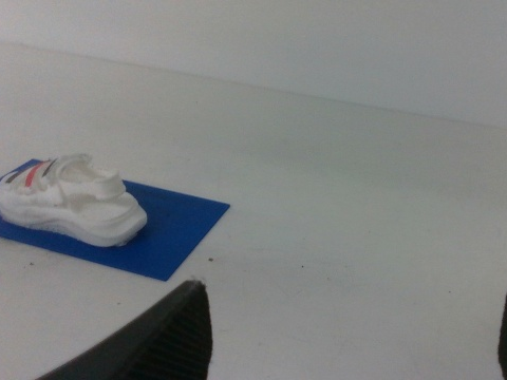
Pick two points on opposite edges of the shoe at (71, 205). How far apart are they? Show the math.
Actual span ≈ 6.2 cm
Edge pixels: (64, 234), (85, 154)
Apparent span = √((85 − 64)² + (234 − 154)²) = 83 px
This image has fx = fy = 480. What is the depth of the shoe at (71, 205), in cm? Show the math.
Distance = focal length × actual span / apparent span = 480 × 6.2 / 83 = 35.9 cm
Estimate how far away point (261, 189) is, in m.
0.44
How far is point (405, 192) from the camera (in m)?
0.46
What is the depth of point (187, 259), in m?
0.35
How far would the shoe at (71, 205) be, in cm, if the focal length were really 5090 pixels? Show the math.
Distance = focal length × actual span / apparent span = 5090 × 6.2 / 83 = 380.2 cm
